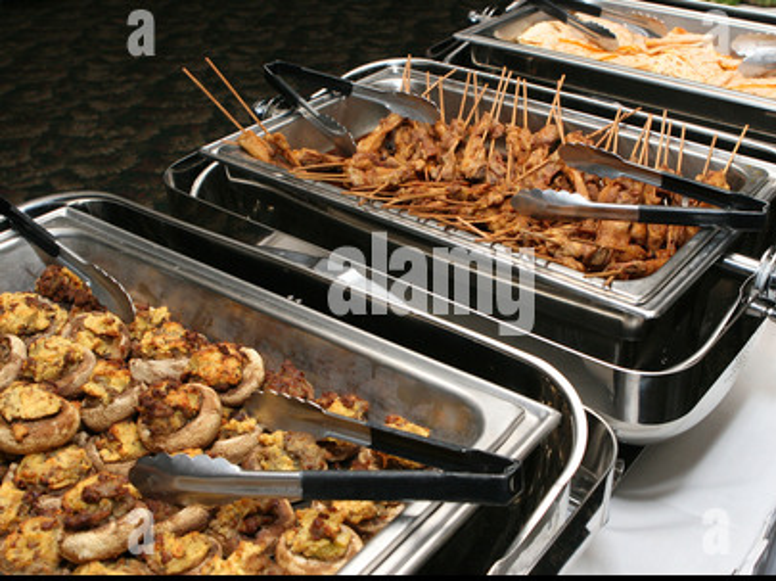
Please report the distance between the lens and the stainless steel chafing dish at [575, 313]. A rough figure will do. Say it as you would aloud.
nine hundred eighty-five millimetres

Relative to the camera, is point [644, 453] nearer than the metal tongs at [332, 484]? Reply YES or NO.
NO

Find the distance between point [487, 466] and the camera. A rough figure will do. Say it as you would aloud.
seven hundred ninety-five millimetres

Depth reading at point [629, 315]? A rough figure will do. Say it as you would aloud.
nine hundred fifty-six millimetres

